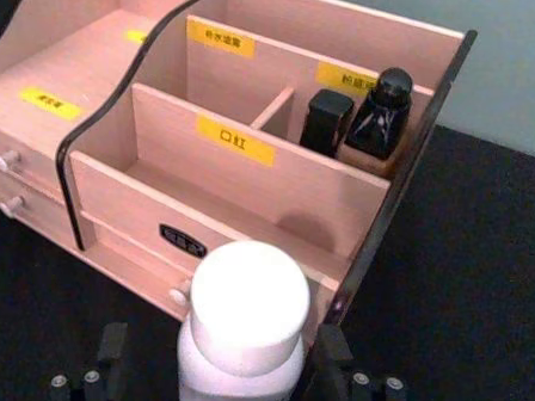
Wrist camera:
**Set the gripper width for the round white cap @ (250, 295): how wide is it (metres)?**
It measures about 0.034 m.

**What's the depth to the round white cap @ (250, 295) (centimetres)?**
Estimated at 13.7 cm.

